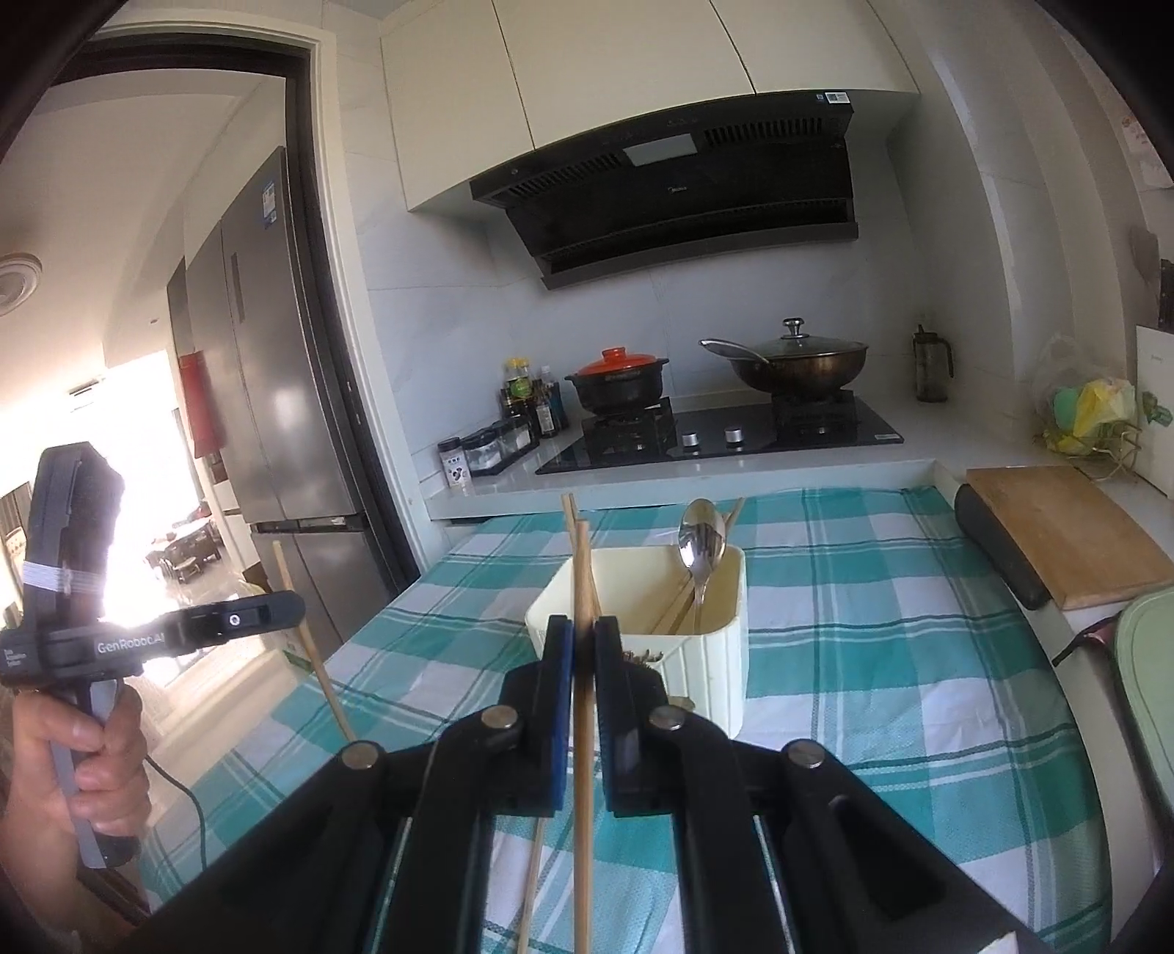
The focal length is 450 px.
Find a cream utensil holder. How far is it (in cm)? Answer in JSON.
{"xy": [715, 660], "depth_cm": 28.0}
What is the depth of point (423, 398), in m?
1.007
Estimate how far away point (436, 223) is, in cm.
103.6
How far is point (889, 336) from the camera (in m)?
0.954
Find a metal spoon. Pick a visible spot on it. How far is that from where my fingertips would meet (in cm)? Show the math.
Where the fingertips would meet: pixel (583, 632), depth ≈ 12.9 cm
Metal spoon: pixel (701, 544), depth ≈ 36.1 cm
Forward = object depth − fingertip depth = 36.1 − 12.9 = 23.2 cm
Right of the fingertips ≈ 9.8 cm
Down from the fingertips ≈ -0.7 cm
Total distance = √(forward² + right² + down²) = √(23.2² + 9.8² + (-0.7)²) = 25.2 cm
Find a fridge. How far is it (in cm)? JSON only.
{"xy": [293, 403], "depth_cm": 98.4}
